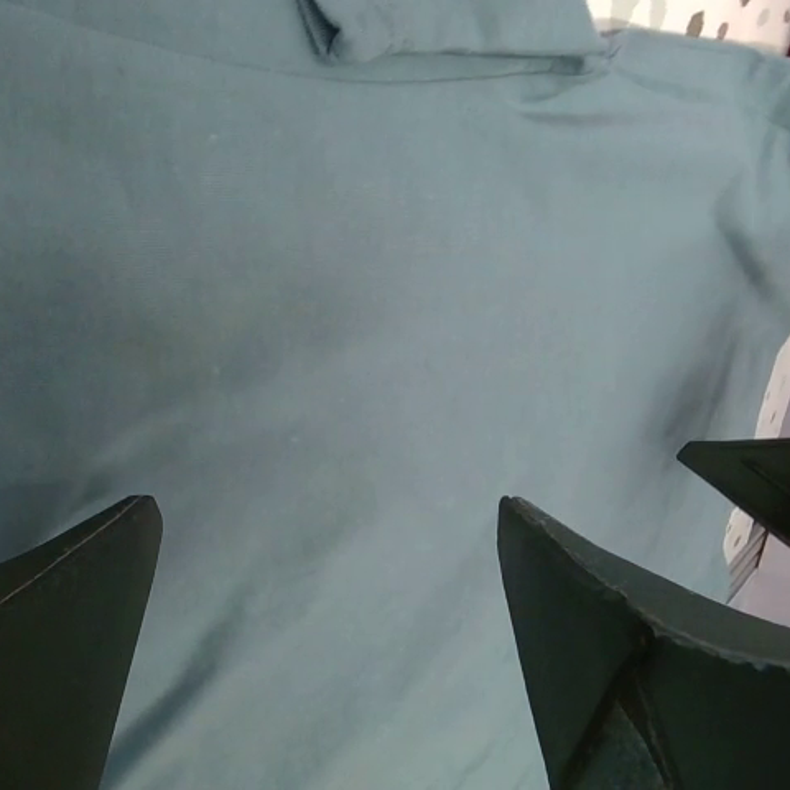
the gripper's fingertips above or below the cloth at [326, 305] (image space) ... Below.
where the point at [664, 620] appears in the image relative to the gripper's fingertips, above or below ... Below.
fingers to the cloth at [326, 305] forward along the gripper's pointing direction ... 0.068 m.
